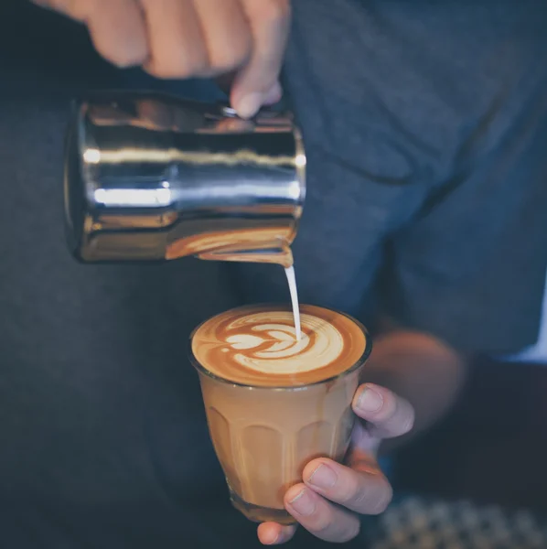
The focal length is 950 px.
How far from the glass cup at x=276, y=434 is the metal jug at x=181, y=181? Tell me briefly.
Around 13.5 cm, point to point.
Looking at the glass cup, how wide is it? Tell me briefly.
Probably around 9.2 cm.
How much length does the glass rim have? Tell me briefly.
Probably 8.7 cm.
